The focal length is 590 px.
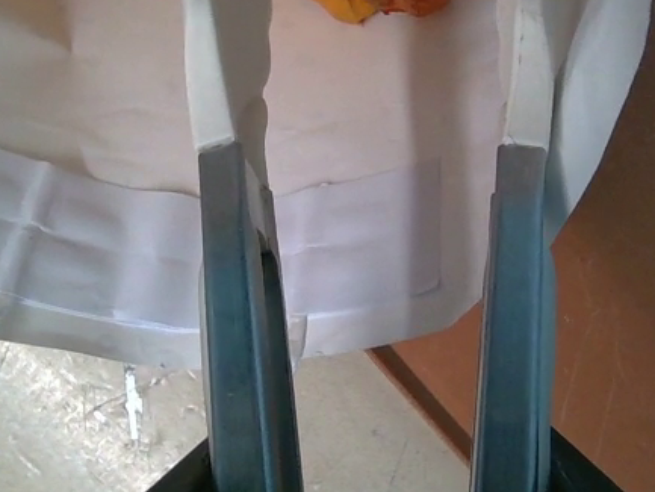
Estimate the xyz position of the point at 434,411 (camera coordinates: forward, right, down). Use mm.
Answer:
(284, 52, 80)

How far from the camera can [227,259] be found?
8.8 cm

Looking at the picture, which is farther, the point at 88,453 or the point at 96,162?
the point at 88,453

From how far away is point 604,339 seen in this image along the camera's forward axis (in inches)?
11.28

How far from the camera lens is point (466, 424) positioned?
0.938 feet

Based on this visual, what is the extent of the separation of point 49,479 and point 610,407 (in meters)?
0.27

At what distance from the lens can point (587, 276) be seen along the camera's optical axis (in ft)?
0.93

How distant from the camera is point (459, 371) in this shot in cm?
28.4

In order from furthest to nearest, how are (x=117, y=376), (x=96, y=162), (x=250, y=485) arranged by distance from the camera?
(x=117, y=376), (x=96, y=162), (x=250, y=485)

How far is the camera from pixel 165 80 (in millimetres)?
257

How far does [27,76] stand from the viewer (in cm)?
25.3

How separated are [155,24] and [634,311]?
26.1 centimetres

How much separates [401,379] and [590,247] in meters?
0.11

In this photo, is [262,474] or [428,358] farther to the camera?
[428,358]

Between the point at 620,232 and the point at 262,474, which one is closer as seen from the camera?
the point at 262,474

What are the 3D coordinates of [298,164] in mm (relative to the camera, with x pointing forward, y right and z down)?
(255, -12, -35)

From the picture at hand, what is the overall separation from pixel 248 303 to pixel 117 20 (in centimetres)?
21.4

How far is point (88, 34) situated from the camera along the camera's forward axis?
0.26 m

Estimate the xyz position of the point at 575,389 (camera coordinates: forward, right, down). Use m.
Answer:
(0.287, 0.125, 0.072)

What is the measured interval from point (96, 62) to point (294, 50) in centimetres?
8.3

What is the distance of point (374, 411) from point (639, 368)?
137 mm

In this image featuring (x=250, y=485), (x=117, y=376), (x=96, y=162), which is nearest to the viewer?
(x=250, y=485)

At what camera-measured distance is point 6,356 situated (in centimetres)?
27.4
